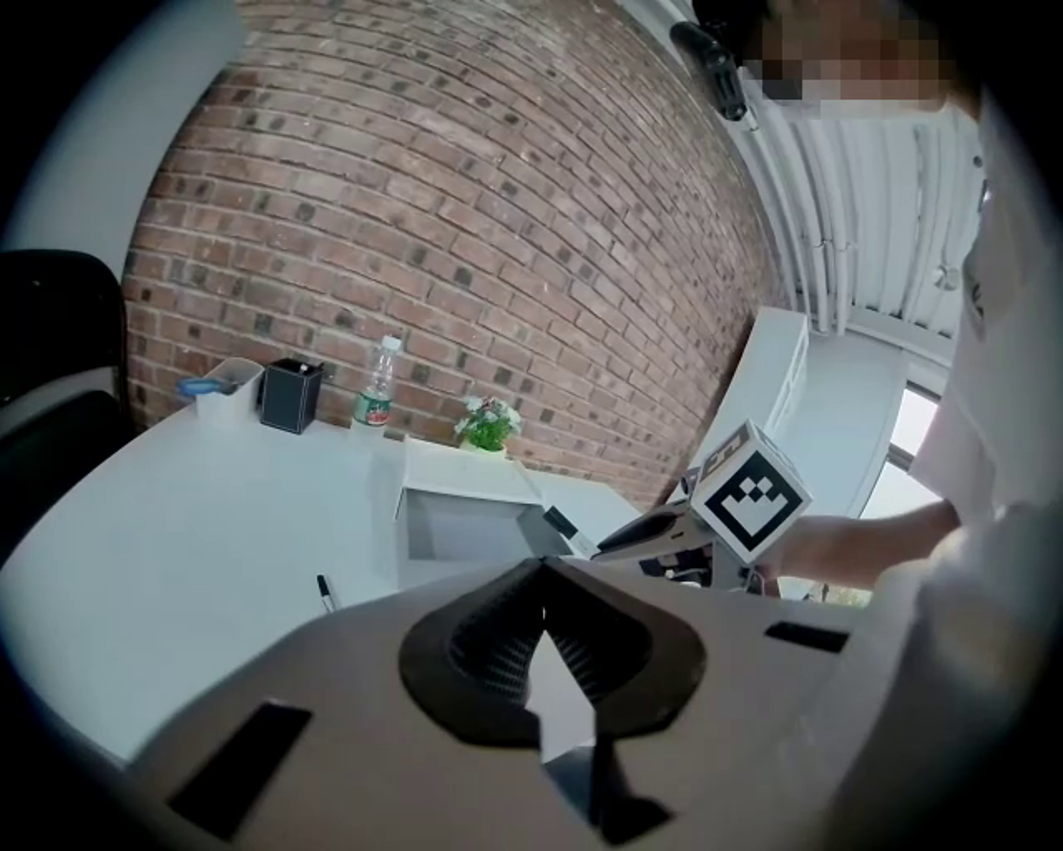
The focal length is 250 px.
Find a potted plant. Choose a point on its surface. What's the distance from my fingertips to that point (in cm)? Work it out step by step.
Where the fingertips would meet: pixel (553, 545), depth ≈ 11.0 cm
Potted plant: pixel (492, 421), depth ≈ 53.8 cm
Ahead = object depth − fingertip depth = 53.8 − 11.0 = 42.8 cm
Right of the fingertips ≈ -10.3 cm
Down from the fingertips ≈ -7.2 cm
Straight-line distance = √(ahead² + right² + down²) = √(42.8² + (-10.3)² + (-7.2)²) = 44.6 cm
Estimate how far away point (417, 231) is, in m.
0.410
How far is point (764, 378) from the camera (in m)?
0.976
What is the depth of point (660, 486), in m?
1.269
